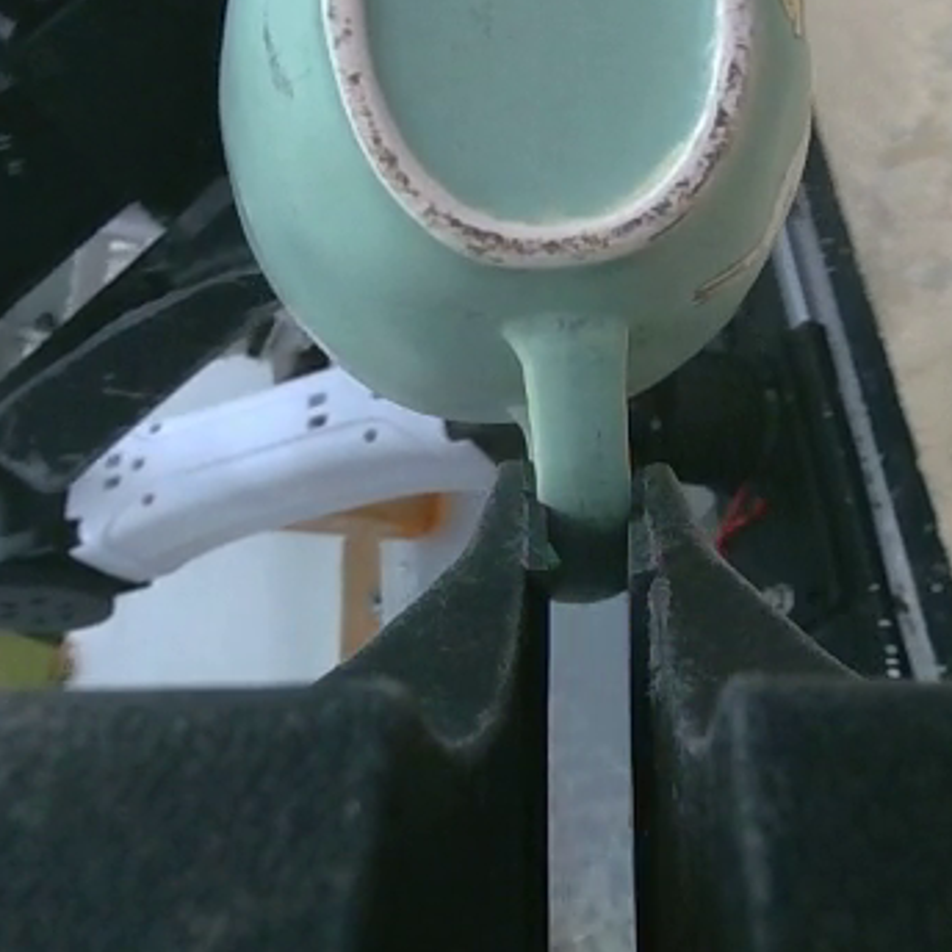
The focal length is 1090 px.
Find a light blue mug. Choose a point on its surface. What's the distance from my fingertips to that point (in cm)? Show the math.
Where the fingertips would meet: pixel (593, 479), depth ~ 15.0 cm
Light blue mug: pixel (518, 70), depth ~ 10.8 cm
Ahead = object depth - fingertip depth = 10.8 - 15.0 = -4.2 cm
Right of the fingertips ~ -0.7 cm
Down from the fingertips ~ -4.5 cm
Total distance = sqrt(ahead**2 + right**2 + down**2) = sqrt((-4.2)**2 + (-0.7)**2 + (-4.5)**2) = 6.2 cm
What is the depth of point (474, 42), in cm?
10.7
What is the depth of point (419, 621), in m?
0.090
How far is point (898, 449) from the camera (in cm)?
44.1
